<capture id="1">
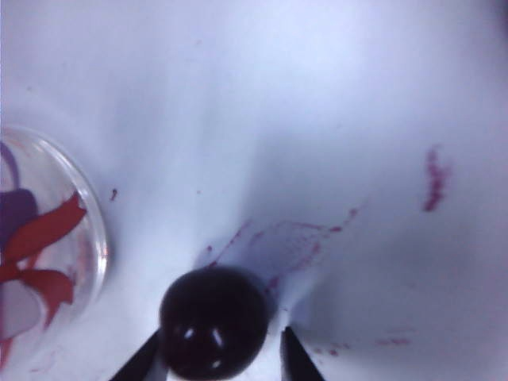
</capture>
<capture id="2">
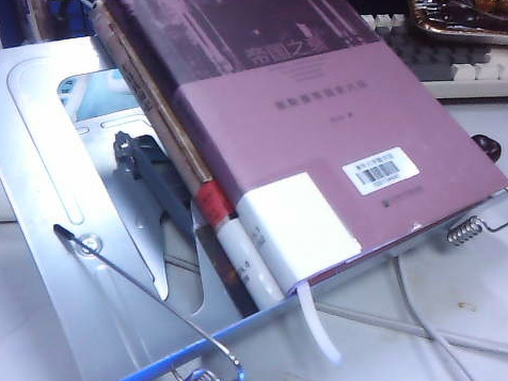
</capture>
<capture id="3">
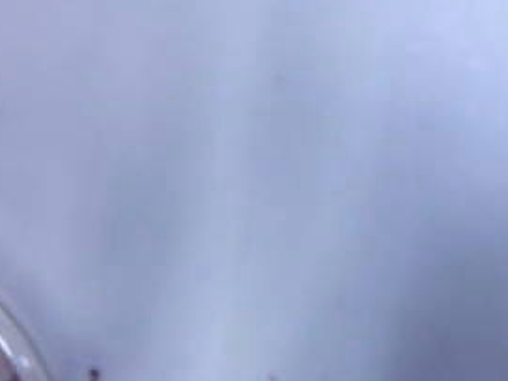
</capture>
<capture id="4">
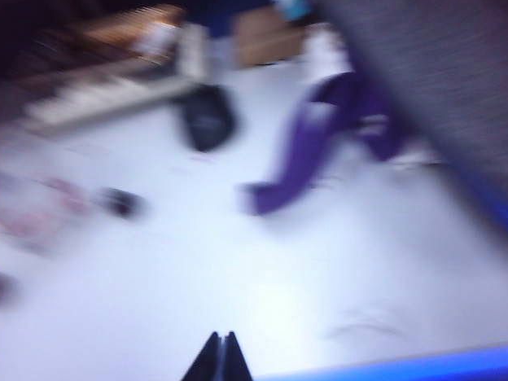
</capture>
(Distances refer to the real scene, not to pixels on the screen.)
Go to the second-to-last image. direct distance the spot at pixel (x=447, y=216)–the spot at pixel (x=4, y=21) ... 7.1 cm
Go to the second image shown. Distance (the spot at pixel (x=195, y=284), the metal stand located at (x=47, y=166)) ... 10.6 cm
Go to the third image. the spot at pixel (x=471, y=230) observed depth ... 10.7 cm
